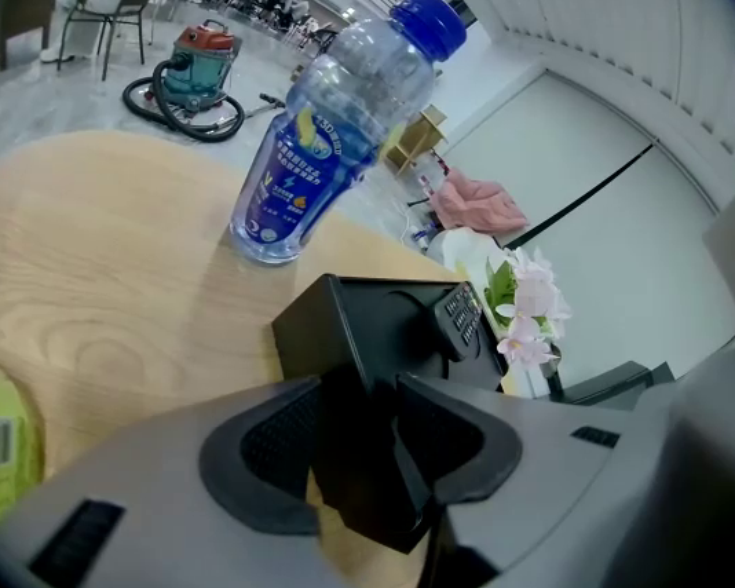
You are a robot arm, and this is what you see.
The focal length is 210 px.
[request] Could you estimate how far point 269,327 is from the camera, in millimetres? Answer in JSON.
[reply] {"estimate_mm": 151}
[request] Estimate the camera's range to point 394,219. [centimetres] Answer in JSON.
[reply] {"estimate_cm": 157.1}
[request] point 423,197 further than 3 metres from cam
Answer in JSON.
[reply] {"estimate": false}
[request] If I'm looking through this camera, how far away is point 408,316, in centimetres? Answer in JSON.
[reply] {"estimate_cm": 14.6}
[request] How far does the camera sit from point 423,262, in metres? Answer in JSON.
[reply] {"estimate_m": 0.398}
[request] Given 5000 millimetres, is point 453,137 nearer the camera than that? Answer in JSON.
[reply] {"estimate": true}
